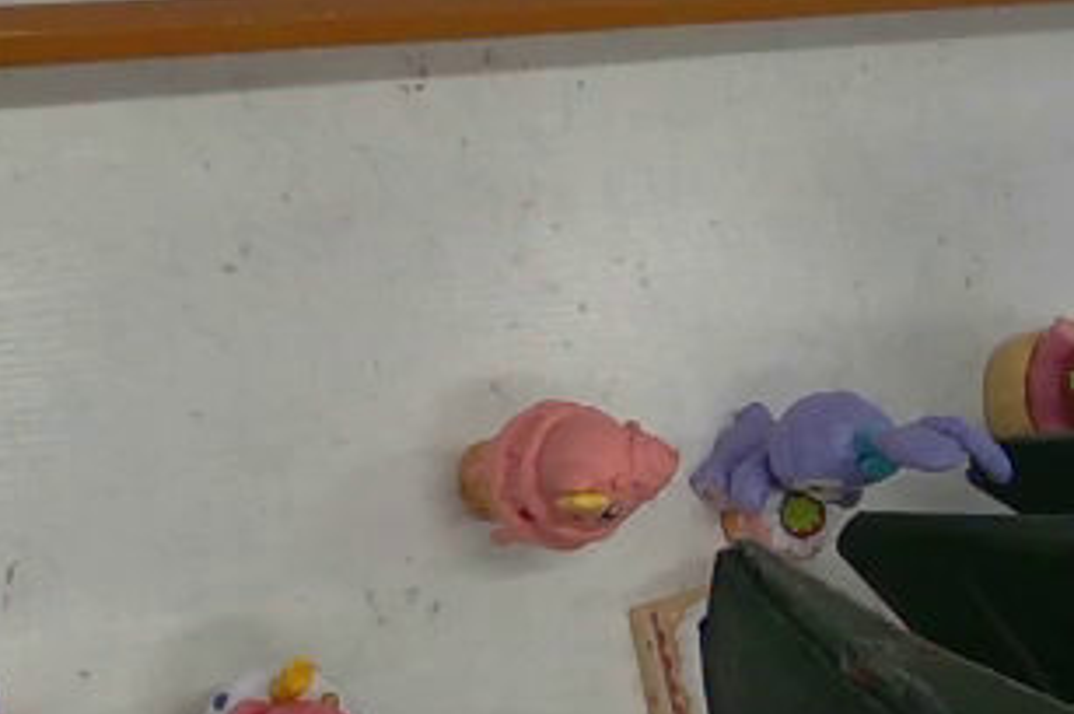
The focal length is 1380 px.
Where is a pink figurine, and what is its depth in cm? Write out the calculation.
Pixel: (568, 474)
Opposite edges: (494, 528), (625, 423)
Size in the image = √((625 − 494)² + (528 − 423)²) = 168 px
Physical size ≈ 4.3 cm
Depth = focal length × physical size ÷ size in the image = 1380 × 4.3 ÷ 168 = 35.3 cm
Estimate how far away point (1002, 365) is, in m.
0.462
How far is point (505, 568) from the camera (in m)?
0.389
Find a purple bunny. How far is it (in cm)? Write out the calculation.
Pixel: (834, 442)
Opposite edges: (706, 458), (992, 438)
Size in the image = √((992 − 706)² + (458 − 438)²) = 287 px
Physical size ≈ 8.2 cm
Depth = focal length × physical size ÷ size in the image = 1380 × 8.2 ÷ 287 = 39.4 cm
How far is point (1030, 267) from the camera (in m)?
0.483
